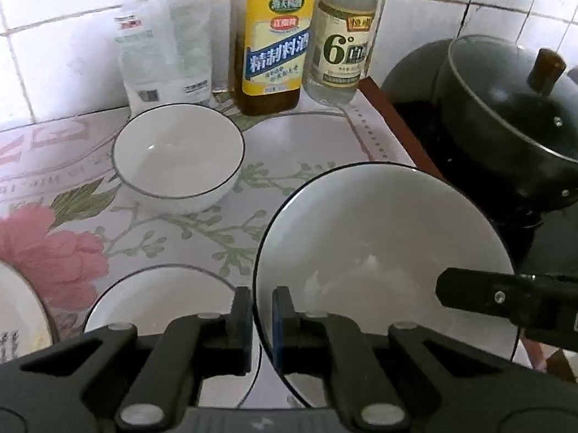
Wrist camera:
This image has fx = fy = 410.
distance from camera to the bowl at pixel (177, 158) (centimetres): 40.2
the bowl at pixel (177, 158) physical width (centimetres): 11.7
